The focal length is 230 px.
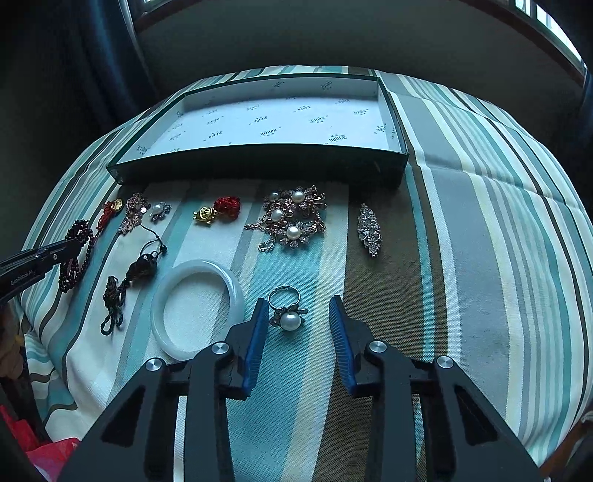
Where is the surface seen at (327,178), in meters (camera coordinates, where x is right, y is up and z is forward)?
(0.023, 0.057, 0.177)

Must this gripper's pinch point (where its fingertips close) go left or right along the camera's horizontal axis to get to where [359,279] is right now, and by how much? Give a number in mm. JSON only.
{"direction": "right", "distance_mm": 37}

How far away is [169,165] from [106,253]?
11.1 cm

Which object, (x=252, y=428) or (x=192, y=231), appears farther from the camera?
(x=192, y=231)

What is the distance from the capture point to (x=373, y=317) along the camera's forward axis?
122 mm

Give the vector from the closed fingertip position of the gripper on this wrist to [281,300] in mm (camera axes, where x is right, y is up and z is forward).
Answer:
(-11, 6, 5)

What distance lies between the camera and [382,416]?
0.047 m

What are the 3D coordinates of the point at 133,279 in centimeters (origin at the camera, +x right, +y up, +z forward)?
(-13.2, -2.5, 14.6)

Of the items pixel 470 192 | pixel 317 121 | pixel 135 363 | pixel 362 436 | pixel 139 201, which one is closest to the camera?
pixel 362 436

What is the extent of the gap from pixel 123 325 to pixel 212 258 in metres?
0.095

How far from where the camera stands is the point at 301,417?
0.097 meters

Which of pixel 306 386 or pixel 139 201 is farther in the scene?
pixel 139 201

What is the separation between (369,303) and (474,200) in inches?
5.68

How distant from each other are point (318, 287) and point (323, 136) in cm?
16.1

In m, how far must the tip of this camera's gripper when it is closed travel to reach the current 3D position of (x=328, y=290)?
0.021

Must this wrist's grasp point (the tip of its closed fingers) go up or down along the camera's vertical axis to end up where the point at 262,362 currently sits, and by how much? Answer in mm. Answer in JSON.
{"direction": "down", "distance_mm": 27}

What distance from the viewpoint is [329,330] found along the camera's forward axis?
12.1 cm

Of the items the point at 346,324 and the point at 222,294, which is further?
the point at 222,294

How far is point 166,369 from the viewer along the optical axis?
6.4 centimetres

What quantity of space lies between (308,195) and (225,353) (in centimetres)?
11.8

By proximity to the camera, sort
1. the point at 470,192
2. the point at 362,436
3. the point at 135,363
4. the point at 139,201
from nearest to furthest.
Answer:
the point at 362,436 → the point at 135,363 → the point at 470,192 → the point at 139,201

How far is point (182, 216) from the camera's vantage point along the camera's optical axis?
0.589ft

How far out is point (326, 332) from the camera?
0.121m

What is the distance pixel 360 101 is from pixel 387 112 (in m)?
0.082

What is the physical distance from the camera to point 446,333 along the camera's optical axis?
0.358 ft

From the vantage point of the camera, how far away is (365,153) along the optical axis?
0.146 metres

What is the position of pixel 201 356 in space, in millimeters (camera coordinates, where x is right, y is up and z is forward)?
(-35, -39, 71)
